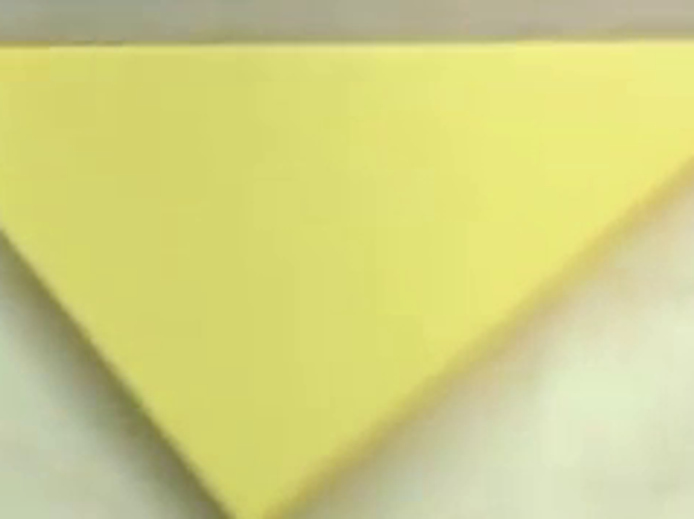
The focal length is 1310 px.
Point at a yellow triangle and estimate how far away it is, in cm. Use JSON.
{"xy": [284, 234], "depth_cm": 12.6}
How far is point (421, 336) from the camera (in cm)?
12.1
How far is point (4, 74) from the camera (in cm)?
13.5
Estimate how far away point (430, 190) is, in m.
0.123
